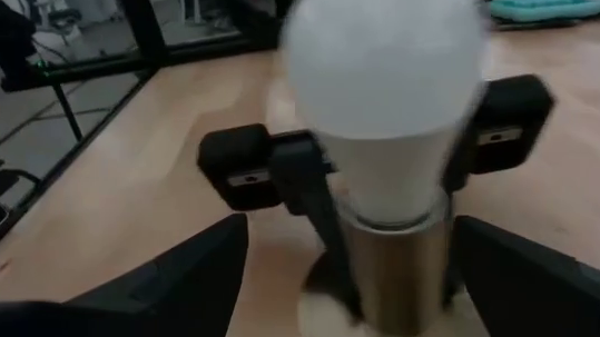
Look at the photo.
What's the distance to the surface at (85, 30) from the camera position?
Somewhere near 370.2 cm.
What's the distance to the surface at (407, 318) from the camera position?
Somewhere near 15.3 cm.
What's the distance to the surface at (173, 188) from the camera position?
Somewhere near 32.1 cm.
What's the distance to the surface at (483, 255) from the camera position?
Somewhere near 8.7 cm.
